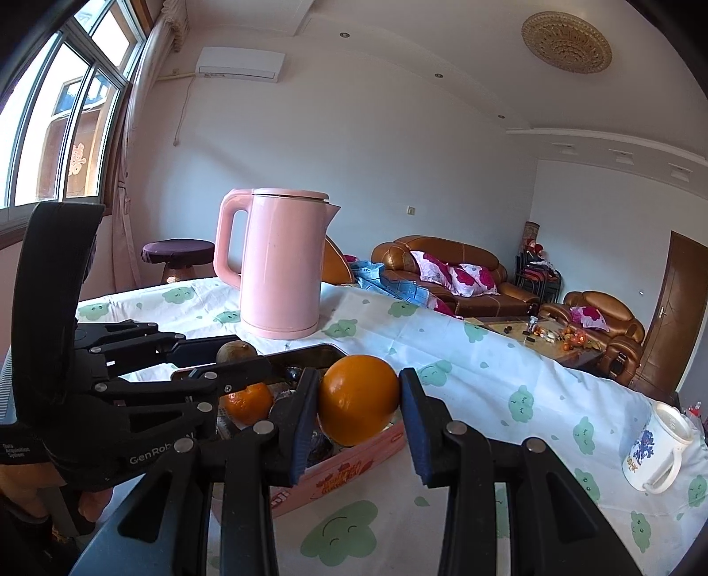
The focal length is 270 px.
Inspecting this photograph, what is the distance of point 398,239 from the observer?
9.572 ft

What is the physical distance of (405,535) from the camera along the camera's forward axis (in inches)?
5.81

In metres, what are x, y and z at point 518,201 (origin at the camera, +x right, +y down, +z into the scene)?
(2.580, -1.655, 3.575)

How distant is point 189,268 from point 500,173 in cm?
402.0

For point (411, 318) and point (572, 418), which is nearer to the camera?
point (572, 418)

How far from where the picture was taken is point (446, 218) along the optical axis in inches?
122.15

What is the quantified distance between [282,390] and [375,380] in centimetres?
22.4

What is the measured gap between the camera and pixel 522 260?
3562mm

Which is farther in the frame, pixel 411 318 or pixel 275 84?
pixel 275 84

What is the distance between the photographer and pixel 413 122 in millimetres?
2506

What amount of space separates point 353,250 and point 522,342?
6.145ft

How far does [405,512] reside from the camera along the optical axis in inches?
6.64

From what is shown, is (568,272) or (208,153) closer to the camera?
(208,153)

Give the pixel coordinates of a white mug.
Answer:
(655,452)

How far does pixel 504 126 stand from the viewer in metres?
2.931

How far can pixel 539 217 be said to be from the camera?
364.1cm

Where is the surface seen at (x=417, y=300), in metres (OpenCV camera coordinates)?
(0.362, -0.030, 1.599)

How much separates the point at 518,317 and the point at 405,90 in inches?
113.85
